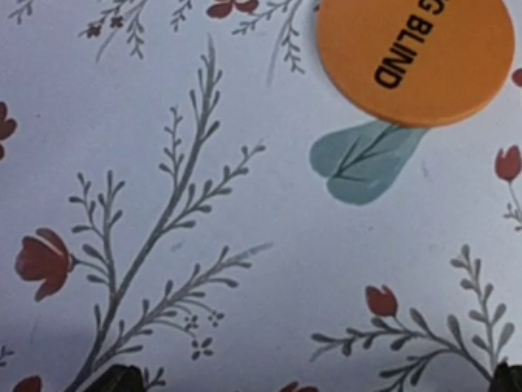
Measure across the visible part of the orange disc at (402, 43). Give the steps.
True span ≈ 4.8 cm
Edges: (318, 36), (514, 53)
Apparent span = sqrt((514 - 318)^2 + (53 - 36)^2) = 197 px
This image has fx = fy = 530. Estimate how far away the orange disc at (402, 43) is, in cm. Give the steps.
Depth = focal length * true span / apparent span = 530 * 4.8 / 197 = 12.9 cm
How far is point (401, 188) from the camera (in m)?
0.113
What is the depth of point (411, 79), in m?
0.119
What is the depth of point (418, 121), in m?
0.116
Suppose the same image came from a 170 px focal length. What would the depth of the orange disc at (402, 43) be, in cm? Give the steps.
Depth = focal length * true span / apparent span = 170 * 4.8 / 197 = 4.1 cm
